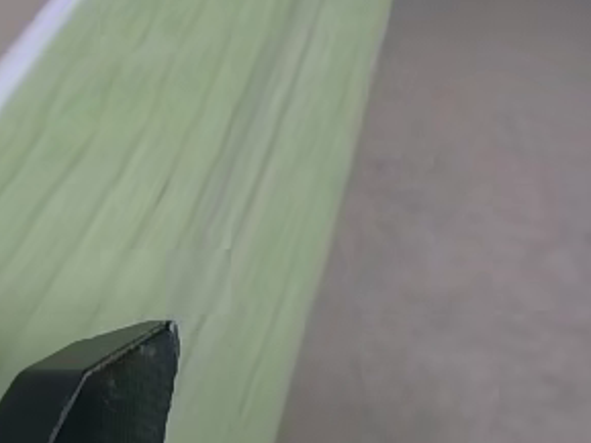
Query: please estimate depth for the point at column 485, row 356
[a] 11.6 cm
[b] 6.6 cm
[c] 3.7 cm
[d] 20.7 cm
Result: d
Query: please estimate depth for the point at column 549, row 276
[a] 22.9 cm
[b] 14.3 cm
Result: a
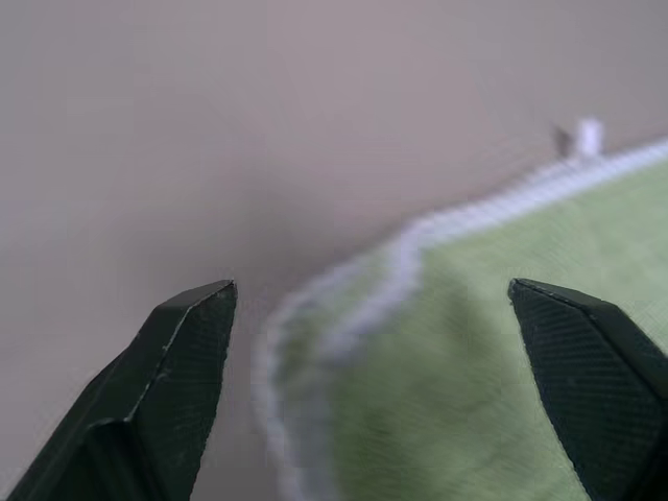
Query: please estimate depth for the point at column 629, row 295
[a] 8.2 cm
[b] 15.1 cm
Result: b
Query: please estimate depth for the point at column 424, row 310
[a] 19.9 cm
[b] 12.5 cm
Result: b
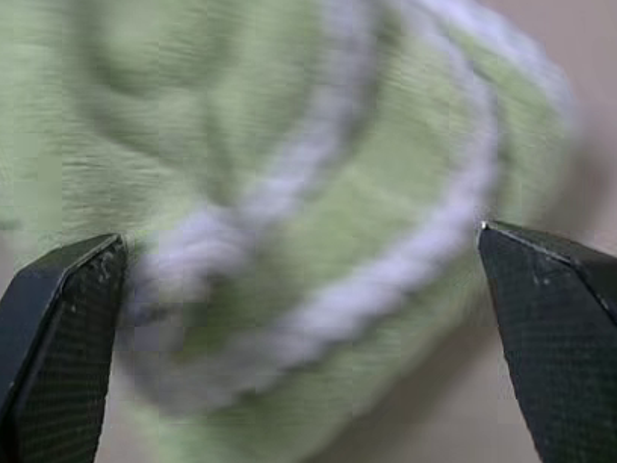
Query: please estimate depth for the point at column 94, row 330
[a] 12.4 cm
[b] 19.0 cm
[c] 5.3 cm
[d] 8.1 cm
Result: d
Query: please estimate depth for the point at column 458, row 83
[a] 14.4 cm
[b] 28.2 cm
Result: a
